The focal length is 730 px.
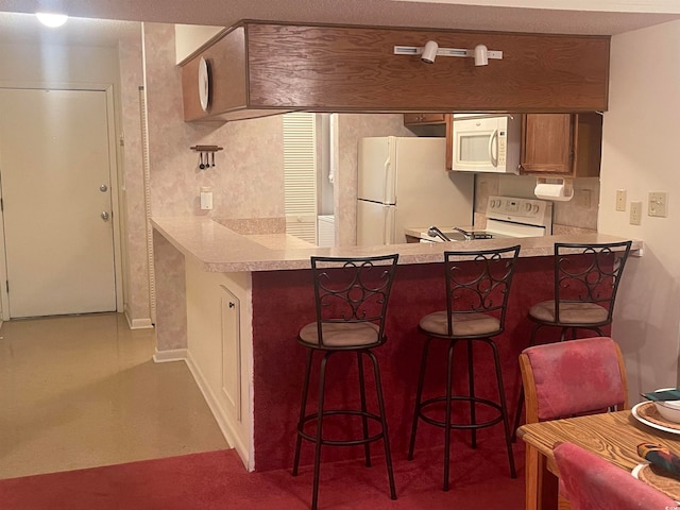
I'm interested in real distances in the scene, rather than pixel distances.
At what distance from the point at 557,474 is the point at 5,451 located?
2814 mm

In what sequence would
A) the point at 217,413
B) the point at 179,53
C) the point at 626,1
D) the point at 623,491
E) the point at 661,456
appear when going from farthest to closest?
the point at 179,53 > the point at 217,413 > the point at 626,1 > the point at 661,456 > the point at 623,491

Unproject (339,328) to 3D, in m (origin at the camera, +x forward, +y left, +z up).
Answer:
(3.09, 0.00, -0.31)

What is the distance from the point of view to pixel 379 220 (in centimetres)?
580

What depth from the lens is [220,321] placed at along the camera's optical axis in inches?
153

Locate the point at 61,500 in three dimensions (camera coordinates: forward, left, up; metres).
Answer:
(3.10, 1.18, -1.04)

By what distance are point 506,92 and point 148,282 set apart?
366 centimetres

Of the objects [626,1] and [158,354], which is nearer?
[626,1]

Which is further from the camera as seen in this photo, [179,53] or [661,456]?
[179,53]

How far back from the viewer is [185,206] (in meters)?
5.00

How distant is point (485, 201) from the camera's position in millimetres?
5570

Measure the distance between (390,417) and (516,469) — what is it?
620 mm

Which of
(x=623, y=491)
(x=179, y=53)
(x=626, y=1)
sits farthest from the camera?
(x=179, y=53)

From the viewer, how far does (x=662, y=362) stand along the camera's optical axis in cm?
353

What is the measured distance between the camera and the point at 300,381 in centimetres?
336

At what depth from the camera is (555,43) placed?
3.56m

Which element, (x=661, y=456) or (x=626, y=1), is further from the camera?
(x=626, y=1)

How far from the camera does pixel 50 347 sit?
217 inches

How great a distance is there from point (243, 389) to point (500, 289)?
4.40ft

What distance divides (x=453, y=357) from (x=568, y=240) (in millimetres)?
858

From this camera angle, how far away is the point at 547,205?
4715 millimetres

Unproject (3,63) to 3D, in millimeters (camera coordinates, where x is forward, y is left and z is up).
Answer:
(6020, 2756, 1572)

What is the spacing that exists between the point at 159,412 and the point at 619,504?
3245 mm
